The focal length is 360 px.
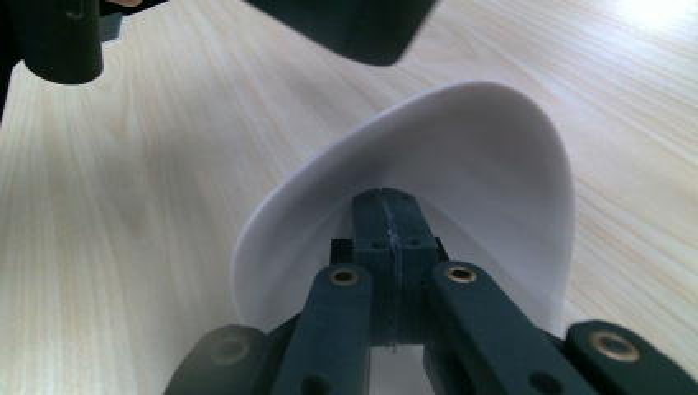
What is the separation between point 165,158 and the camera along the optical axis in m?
0.177

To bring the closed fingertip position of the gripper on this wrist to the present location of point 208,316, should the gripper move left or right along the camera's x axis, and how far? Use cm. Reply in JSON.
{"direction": "left", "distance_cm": 5.6}

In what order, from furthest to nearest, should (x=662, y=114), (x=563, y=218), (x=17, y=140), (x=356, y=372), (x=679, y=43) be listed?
(x=17, y=140) > (x=679, y=43) > (x=662, y=114) > (x=563, y=218) > (x=356, y=372)

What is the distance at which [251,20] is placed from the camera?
254 mm

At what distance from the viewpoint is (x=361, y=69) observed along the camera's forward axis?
0.197 m

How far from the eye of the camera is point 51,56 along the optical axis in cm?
12.8

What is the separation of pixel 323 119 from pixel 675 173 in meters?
0.142

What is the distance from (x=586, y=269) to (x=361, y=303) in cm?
8.8

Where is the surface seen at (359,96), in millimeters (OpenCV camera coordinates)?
(6, -52, 183)

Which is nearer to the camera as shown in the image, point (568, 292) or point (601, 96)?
point (568, 292)

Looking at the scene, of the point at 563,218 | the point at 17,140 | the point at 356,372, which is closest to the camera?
the point at 356,372

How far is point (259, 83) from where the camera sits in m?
0.205

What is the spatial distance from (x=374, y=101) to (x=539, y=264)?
0.112 metres

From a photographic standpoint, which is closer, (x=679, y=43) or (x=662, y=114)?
(x=662, y=114)

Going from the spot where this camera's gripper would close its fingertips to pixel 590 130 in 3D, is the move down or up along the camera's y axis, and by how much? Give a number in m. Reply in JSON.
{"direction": "up", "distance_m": 0.034}

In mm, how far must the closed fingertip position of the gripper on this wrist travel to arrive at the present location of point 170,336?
80

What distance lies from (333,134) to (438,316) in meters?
0.118

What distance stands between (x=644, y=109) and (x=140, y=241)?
0.217 metres

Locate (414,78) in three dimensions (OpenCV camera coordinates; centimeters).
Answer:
(3.4, -6.2, 18.6)

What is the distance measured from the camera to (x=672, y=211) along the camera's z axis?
0.120m

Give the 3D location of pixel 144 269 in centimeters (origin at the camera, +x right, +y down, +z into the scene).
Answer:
(-7.9, 2.8, 13.8)

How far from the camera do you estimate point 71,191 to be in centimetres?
17.2

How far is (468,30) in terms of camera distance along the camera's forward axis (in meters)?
0.205

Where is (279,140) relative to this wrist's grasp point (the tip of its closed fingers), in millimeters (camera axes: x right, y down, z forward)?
(-42, -34, 59)

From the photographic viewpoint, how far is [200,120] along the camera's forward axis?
19.1cm

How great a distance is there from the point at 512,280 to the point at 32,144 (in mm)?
254

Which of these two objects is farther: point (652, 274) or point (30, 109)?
point (30, 109)
